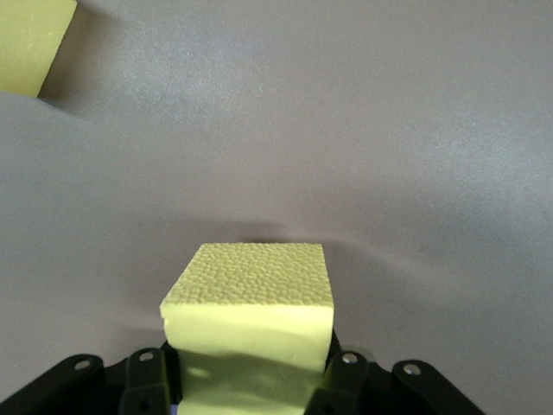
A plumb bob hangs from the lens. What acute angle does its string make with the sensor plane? 78°
